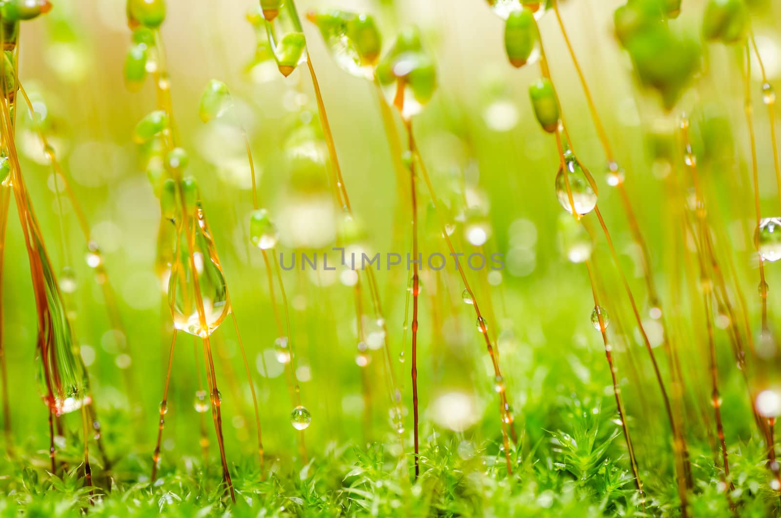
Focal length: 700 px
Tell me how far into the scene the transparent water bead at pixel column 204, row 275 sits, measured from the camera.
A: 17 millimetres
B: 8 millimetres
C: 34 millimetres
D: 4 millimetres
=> C
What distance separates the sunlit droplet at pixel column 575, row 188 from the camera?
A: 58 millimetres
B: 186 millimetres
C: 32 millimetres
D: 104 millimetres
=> C
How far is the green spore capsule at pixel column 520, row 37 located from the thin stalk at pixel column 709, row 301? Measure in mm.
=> 18 millimetres
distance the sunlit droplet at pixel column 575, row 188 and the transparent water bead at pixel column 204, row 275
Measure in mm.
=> 18 millimetres
